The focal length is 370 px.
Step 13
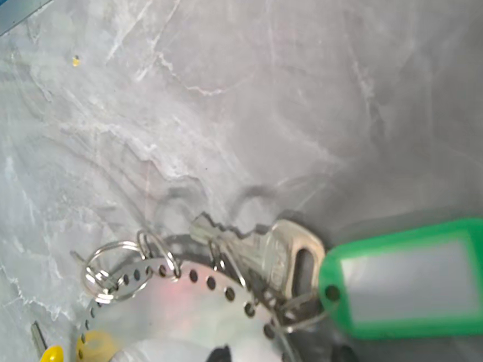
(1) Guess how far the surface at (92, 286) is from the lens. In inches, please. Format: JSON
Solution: {"answer_in": 7.2}
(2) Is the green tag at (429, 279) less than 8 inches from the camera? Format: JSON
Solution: {"answer": true}
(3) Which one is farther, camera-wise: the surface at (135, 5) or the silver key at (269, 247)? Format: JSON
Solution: {"answer": "surface at (135, 5)"}
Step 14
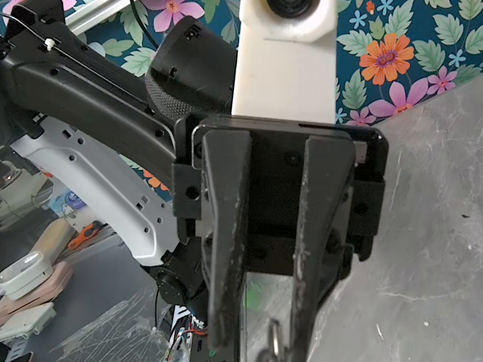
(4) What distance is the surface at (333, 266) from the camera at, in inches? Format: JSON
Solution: {"answer_in": 6.8}
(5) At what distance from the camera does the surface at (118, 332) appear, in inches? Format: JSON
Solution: {"answer_in": 25.4}
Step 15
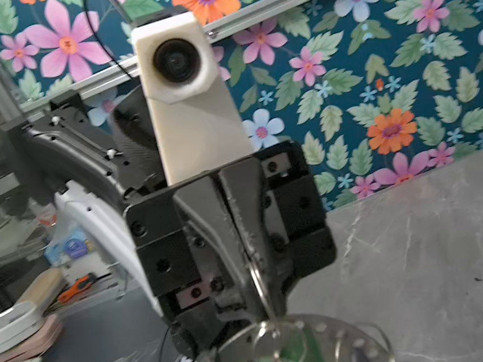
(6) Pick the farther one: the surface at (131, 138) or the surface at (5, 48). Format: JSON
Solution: {"answer": "surface at (5, 48)"}
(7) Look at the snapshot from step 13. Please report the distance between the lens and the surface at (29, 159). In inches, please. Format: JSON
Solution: {"answer_in": 8.8}
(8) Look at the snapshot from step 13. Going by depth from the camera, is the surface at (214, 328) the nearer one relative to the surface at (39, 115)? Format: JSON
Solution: {"answer": true}
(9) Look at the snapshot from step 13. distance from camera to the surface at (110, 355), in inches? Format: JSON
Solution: {"answer_in": 6.9}
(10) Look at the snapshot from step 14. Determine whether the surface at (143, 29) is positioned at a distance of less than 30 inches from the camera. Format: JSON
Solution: {"answer": true}
